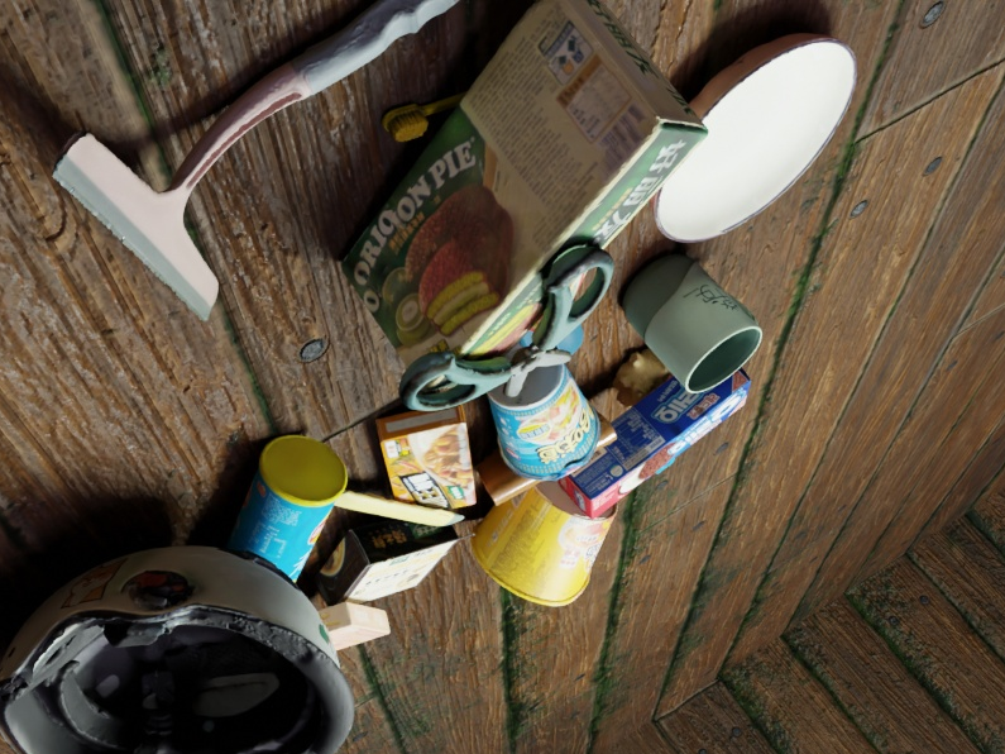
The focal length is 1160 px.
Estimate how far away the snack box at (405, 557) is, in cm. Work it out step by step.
Opposite edges: (316, 576), (470, 533)
Real span ≈ 15.8 cm
Apparent span = √((470 − 316)² + (576 − 533)²) = 160 px
Depth = focal length × real span / apparent span = 1160 × 15.8 / 160 = 114.5 cm
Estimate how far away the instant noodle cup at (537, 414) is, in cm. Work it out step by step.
Opposite edges: (513, 374), (565, 475)
Real span ≈ 10.2 cm
Apparent span = √((565 − 513)² + (475 − 374)²) = 114 px
Depth = focal length × real span / apparent span = 1160 × 10.2 / 114 = 103.8 cm
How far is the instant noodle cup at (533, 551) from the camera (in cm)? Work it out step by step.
Opposite edges: (482, 520), (588, 582)
Real span ≈ 13.0 cm
Apparent span = √((588 − 482)² + (582 − 520)²) = 123 px
Depth = focal length × real span / apparent span = 1160 × 13.0 / 123 = 122.6 cm
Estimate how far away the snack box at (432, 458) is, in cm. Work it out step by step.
Opposite edges: (451, 408), (451, 509)
Real span ≈ 9.2 cm
Apparent span = 509 − 408 = 101 px
Depth = focal length × real span / apparent span = 1160 × 9.2 / 101 = 105.7 cm
